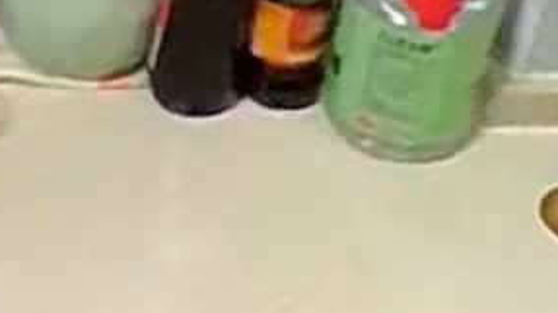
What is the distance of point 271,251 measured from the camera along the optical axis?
3.335ft

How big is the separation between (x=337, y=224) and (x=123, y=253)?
0.15m

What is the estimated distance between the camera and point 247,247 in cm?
101.6

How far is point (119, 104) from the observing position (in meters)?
1.01

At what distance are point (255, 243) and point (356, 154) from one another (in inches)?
3.93

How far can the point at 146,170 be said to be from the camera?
1.01 m

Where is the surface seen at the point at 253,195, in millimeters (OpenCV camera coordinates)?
(-19, 29, 1030)

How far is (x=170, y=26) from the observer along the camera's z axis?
100.4cm

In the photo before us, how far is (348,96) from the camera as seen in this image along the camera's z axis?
990 mm

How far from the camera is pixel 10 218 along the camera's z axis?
97.4 cm

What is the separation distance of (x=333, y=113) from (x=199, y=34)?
0.374 feet

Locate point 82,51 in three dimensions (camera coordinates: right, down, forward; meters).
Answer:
(-0.149, -0.079, 1.048)

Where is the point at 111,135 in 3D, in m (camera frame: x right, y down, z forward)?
(-0.122, -0.016, 1.009)

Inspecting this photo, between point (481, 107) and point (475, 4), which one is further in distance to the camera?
point (481, 107)

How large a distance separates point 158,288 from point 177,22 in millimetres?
193

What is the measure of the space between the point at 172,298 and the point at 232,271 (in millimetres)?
58

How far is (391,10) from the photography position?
0.95 m

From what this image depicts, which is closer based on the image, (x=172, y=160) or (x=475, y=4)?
(x=475, y=4)

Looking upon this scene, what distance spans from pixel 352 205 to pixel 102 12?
9.18 inches

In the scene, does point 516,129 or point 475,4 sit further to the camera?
point 516,129

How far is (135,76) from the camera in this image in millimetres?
1034
